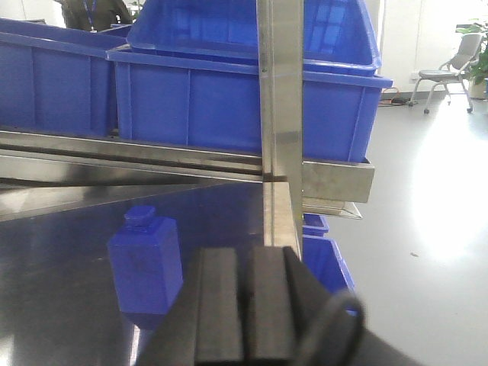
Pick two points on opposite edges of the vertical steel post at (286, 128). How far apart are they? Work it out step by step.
Physical span ≈ 6.1 cm
Opposite edges: (261, 128), (302, 128)
Span in the image = 302 - 261 = 41 px
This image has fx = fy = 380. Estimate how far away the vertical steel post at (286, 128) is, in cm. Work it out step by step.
Depth = focal length * physical span / span in the image = 380 * 6.1 / 41 = 56.5 cm
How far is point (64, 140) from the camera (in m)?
0.644
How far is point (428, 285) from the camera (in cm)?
155.1
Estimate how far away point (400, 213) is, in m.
2.140
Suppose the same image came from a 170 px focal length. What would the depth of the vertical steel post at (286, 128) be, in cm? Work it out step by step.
Depth = focal length * physical span / span in the image = 170 * 6.1 / 41 = 25.3 cm
